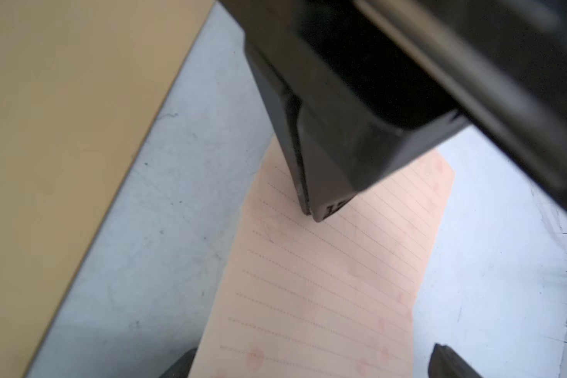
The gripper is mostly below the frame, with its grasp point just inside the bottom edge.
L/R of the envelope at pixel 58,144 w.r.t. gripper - Left
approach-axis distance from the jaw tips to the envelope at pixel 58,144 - 0.010m
